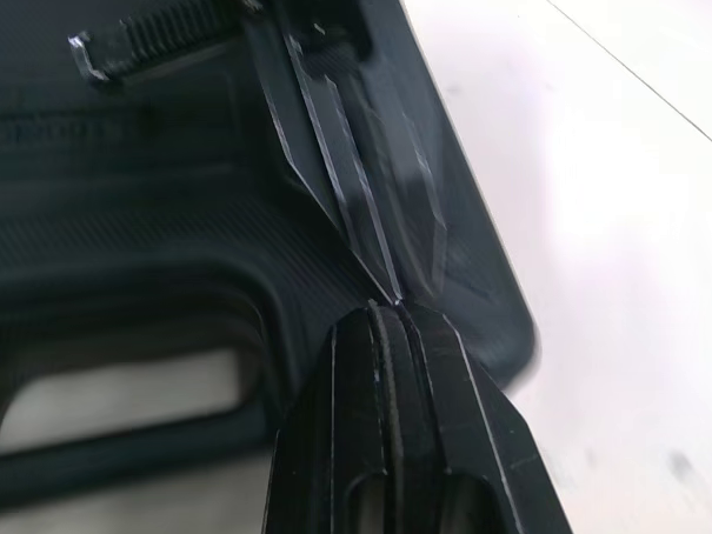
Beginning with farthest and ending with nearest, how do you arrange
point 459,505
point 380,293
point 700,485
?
point 700,485
point 380,293
point 459,505

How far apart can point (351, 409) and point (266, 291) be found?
4.6 cm

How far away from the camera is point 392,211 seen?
0.10 metres

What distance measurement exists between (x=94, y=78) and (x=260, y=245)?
0.06 m

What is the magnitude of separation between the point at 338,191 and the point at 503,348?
5.2cm

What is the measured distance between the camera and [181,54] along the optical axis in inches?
4.35

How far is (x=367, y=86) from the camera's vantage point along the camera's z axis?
0.11m

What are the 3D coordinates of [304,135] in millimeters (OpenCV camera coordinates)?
(-11, -29, 101)

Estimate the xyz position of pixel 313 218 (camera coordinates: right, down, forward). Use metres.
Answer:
(-0.010, -0.011, 0.109)

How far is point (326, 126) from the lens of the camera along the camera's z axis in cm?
10.2

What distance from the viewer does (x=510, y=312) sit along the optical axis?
108 mm

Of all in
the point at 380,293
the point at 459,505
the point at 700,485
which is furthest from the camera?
the point at 700,485

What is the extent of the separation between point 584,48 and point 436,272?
0.23 meters

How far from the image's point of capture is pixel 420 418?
61mm

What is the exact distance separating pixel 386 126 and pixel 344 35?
26 millimetres

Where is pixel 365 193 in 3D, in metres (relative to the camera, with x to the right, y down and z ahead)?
(0.002, -0.016, 0.100)

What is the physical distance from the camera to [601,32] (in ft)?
0.87

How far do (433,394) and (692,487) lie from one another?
0.433ft

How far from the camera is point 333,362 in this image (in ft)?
0.23

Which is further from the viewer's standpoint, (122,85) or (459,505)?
(122,85)

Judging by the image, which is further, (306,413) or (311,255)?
(311,255)

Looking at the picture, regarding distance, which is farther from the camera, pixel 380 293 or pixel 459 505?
pixel 380 293

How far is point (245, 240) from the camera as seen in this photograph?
0.11m
